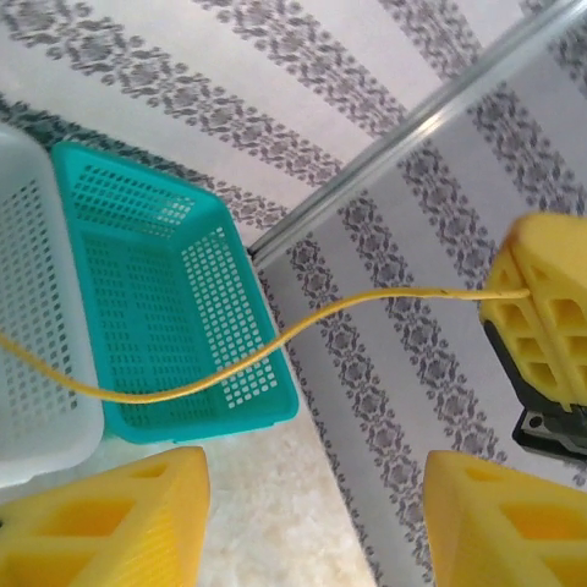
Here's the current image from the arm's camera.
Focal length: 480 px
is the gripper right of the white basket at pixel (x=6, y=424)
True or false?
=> True
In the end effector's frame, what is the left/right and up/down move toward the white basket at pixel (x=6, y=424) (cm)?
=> Left: 27.4 cm, then down: 21.5 cm
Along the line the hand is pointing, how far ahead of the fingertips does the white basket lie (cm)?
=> 25.9 cm
